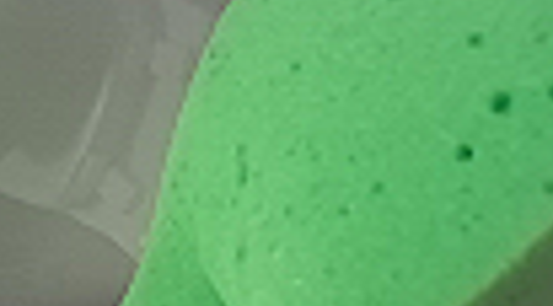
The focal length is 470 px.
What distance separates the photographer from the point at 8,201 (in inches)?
8.38

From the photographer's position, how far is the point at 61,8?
0.637ft

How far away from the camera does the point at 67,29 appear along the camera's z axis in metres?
0.199

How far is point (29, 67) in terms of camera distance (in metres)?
0.194

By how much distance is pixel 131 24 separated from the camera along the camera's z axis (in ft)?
0.713

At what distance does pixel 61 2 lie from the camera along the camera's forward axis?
0.634 ft

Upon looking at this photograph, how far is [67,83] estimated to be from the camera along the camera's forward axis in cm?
20.7

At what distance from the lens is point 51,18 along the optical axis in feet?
0.632

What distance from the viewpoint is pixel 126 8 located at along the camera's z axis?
21.4 centimetres
